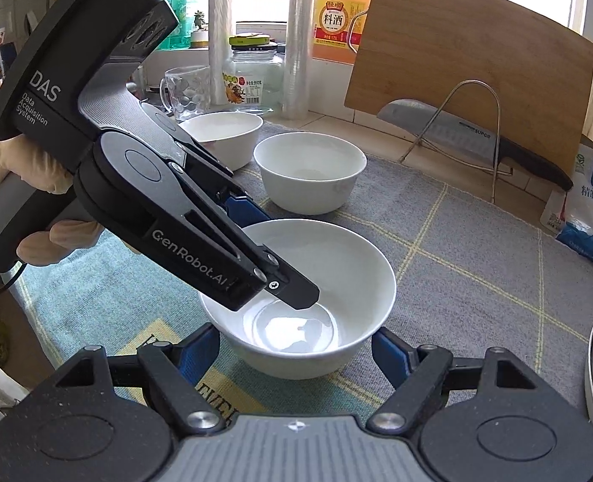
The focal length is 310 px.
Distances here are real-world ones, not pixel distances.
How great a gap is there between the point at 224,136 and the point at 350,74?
10.32 inches

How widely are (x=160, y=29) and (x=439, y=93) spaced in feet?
1.259

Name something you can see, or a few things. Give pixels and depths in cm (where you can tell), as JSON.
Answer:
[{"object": "glass mug", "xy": [183, 88]}, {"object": "plain white bowl", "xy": [349, 263], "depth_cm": 18.8}]

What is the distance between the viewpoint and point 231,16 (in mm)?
484

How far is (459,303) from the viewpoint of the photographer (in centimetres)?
23.9

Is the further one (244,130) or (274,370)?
(244,130)

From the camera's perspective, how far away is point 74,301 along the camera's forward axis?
0.701 ft

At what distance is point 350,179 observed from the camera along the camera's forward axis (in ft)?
0.902

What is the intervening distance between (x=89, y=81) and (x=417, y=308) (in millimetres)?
253

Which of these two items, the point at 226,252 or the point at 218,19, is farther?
the point at 218,19

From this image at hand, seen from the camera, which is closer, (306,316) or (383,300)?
(383,300)

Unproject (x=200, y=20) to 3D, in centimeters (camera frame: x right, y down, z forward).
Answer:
(-24.4, -57.0, 63.7)

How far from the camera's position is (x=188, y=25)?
0.656 metres

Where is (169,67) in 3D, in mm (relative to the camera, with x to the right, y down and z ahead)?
(-343, -476, 713)

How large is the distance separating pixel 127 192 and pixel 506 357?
0.126 metres

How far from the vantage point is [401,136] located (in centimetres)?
50.6

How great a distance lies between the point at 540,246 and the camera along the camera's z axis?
30.8 cm

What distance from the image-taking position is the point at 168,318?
0.708 feet
